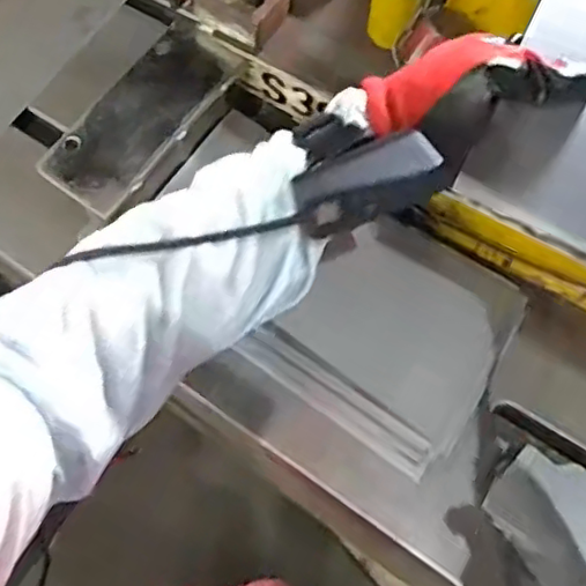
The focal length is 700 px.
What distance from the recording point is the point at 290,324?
54.1cm

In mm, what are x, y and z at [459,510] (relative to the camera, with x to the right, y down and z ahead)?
(115, 148, 538)

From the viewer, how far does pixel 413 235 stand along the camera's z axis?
0.524 metres

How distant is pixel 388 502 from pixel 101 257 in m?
0.313

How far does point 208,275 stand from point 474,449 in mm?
299

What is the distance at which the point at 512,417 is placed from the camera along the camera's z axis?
552 millimetres

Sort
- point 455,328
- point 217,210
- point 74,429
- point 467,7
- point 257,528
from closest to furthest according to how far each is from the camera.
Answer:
1. point 74,429
2. point 217,210
3. point 467,7
4. point 455,328
5. point 257,528

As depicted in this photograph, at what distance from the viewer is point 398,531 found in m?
0.539

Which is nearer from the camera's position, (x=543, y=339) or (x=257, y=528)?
(x=543, y=339)

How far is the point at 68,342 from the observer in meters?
0.316

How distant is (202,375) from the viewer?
0.540 metres

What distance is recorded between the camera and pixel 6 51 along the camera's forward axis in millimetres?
669

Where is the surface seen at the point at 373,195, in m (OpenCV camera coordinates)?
(0.038, -0.047, 0.334)

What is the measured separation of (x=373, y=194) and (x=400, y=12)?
20.8 cm

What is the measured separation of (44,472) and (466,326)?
0.335m

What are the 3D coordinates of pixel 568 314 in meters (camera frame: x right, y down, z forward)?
(0.213, 0.013, 0.577)

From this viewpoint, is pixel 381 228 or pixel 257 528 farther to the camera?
pixel 257 528

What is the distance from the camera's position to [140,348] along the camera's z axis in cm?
32.4

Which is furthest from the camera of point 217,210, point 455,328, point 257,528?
point 257,528

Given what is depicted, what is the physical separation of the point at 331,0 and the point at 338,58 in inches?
2.88

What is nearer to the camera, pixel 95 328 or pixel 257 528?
pixel 95 328

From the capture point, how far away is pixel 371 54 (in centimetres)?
50.6

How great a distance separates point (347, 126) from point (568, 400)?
0.327 metres
